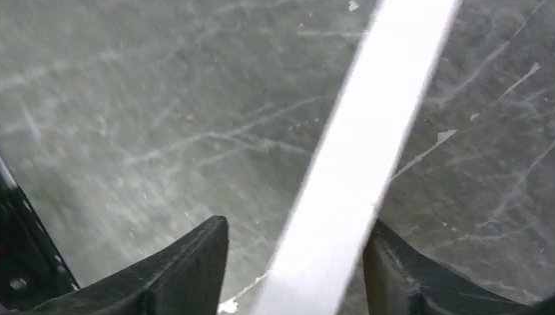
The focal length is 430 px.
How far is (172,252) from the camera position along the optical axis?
11.0 cm

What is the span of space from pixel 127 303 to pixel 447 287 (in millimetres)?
59

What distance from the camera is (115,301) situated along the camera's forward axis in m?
0.078

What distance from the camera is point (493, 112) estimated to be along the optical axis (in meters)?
0.439

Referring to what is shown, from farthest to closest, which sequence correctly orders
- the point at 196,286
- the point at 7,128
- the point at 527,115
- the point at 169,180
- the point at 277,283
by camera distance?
1. the point at 7,128
2. the point at 169,180
3. the point at 527,115
4. the point at 277,283
5. the point at 196,286

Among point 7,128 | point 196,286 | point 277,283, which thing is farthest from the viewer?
point 7,128

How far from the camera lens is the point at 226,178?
0.483 meters

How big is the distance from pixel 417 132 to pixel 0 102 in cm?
49.7

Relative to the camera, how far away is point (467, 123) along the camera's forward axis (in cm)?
44.2

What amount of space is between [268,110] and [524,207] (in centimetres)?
28.8

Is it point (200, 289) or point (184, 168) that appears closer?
point (200, 289)

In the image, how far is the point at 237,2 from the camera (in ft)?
1.690

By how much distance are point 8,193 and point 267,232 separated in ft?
1.015

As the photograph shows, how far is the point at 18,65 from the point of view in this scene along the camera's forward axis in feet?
1.828

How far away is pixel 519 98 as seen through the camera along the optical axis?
43.6cm

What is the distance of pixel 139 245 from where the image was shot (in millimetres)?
489

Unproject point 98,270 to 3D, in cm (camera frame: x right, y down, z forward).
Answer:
(-19.9, 12.6, 49.4)

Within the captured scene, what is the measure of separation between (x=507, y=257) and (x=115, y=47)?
497mm

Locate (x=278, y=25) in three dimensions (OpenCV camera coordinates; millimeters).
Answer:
(3, -150, 500)

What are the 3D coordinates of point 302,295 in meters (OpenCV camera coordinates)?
(0.008, 0.043, 0.132)

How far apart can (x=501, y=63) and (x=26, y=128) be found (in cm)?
54.9

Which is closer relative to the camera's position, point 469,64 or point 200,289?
point 200,289

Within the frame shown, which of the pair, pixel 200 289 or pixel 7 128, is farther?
pixel 7 128
